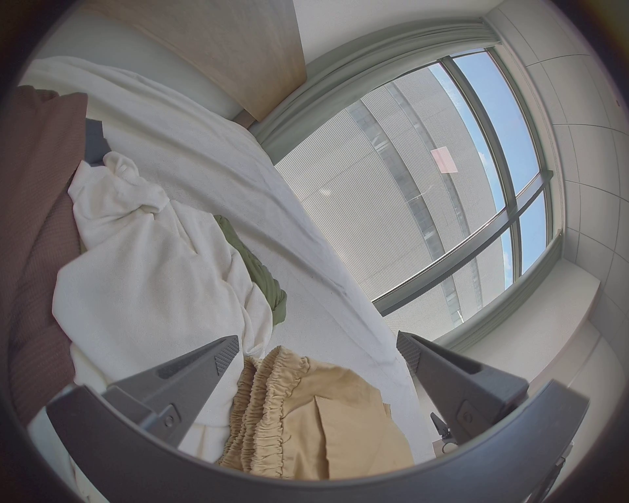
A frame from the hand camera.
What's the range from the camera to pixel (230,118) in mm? ~724 mm
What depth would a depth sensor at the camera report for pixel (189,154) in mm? ~245 mm
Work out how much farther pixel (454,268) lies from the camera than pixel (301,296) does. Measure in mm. ~761 mm
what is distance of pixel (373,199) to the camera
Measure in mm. ~1104 mm
